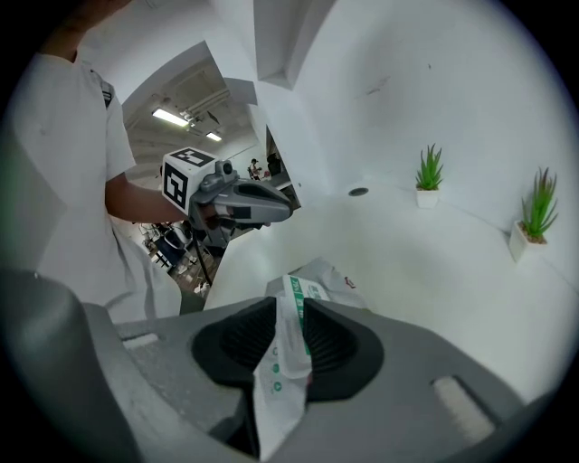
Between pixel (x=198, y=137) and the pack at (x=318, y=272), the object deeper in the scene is pixel (x=198, y=137).
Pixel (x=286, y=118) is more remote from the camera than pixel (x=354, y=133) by 29 centimeters.
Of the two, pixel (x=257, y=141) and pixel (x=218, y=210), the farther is pixel (x=257, y=141).
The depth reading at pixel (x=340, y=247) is 27 centimeters.
